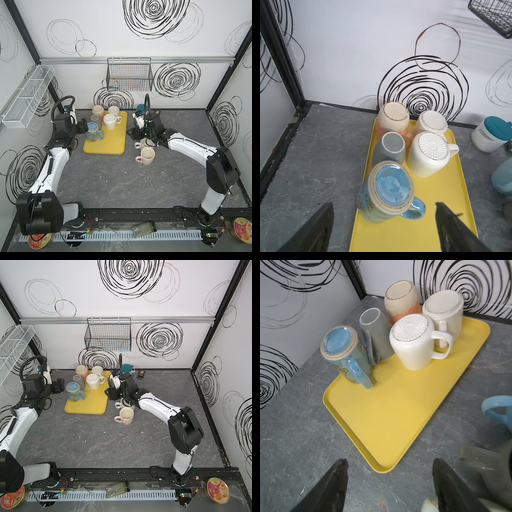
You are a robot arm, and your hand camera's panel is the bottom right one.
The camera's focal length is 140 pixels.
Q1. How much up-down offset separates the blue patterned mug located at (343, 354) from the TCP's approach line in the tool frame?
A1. up by 1.4cm

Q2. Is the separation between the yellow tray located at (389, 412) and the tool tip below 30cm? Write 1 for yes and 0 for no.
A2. 1

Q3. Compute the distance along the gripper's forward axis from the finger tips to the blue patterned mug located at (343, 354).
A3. 21.2cm

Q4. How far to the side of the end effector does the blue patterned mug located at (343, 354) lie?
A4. left by 8.8cm

